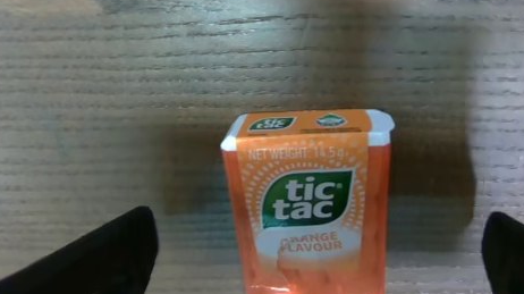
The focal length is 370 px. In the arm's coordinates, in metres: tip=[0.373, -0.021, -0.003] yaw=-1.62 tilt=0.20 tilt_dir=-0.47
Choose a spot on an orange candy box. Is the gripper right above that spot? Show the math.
Orange candy box: at (310, 199)
Spot straight below the gripper: (312, 233)
Gap right in the image ≈ -0.001 m
Gap up in the image ≈ 0.015 m
Image right, in the arm's axes = (cos(yaw), sin(yaw)) = (cos(-1.62), sin(-1.62)) = (-0.049, -0.999)
Image up, in the arm's axes = (-sin(yaw), cos(yaw)) = (0.999, -0.049)
Move = gap right · image right + gap up · image up = -0.001 · (-0.049, -0.999) + 0.015 · (0.999, -0.049) = (0.015, 0.000) m
New position = tip + move = (0.373, -0.021) + (0.015, 0.000) = (0.388, -0.021) m
Length of the move = √(0.015² + 0.000²) = 0.015 m
Lined up (within 0.02 m)? 0.015 < 0.02, so yes
